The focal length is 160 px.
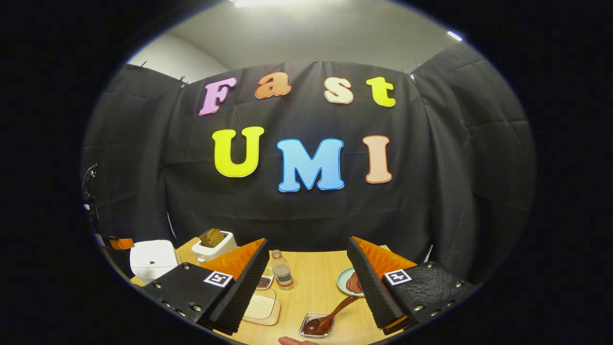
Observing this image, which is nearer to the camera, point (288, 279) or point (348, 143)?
point (288, 279)

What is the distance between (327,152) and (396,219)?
0.630 metres

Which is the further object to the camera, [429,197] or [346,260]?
[429,197]

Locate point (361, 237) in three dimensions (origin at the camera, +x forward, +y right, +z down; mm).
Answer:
(812, 322, 419)

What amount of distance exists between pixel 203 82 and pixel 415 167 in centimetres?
171.3

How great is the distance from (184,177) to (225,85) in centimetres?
79.5

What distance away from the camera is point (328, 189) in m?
0.832

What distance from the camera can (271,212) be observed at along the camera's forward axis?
0.840 meters

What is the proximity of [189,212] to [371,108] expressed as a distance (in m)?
1.412

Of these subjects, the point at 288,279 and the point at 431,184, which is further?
the point at 431,184

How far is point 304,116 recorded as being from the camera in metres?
0.852

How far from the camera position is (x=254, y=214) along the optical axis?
84.0cm

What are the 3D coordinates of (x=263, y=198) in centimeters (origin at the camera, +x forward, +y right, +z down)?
(84.3, -24.9, 14.4)

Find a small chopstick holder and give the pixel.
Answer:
(311, 330)

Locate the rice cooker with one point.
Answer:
(153, 258)

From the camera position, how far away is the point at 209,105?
810mm

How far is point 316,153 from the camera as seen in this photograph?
33.09 inches

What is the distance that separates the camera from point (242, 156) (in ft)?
2.800

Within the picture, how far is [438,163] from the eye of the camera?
722 mm

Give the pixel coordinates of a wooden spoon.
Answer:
(331, 314)
